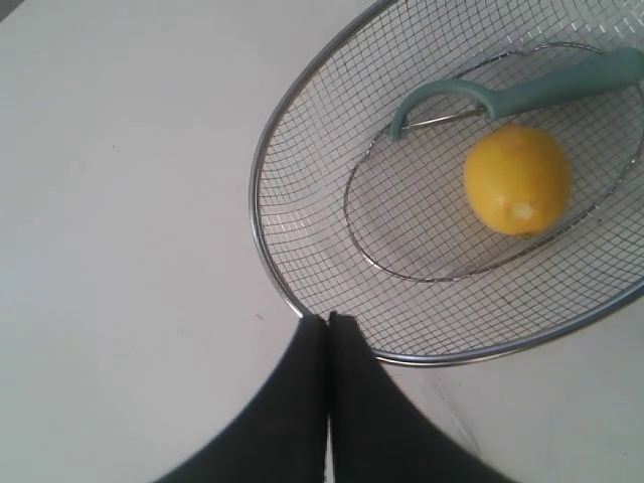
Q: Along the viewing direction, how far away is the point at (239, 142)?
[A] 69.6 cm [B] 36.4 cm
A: [B]
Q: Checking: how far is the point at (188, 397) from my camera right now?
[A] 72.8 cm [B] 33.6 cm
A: [B]
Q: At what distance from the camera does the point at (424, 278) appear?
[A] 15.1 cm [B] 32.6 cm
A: [B]
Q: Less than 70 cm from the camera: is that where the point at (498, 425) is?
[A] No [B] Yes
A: [B]
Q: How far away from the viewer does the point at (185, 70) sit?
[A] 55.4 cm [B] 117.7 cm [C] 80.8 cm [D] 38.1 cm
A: [D]
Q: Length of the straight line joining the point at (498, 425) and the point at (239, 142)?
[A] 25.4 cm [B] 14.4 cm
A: [A]
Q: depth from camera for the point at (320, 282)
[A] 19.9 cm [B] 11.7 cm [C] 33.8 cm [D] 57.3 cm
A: [C]
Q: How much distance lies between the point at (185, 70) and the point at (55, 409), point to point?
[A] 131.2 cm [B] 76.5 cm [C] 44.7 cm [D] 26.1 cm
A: [D]
